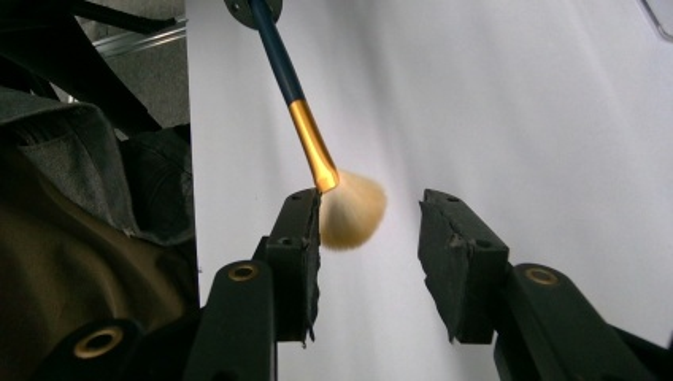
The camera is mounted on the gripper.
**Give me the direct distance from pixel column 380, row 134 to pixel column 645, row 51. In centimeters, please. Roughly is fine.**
16

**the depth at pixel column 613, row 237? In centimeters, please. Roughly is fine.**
17

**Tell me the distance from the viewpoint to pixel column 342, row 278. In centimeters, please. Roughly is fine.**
20

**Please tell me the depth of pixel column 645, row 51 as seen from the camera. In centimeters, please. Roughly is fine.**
19

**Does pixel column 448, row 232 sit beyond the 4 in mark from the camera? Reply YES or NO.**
NO

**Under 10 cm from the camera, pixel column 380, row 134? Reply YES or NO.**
NO

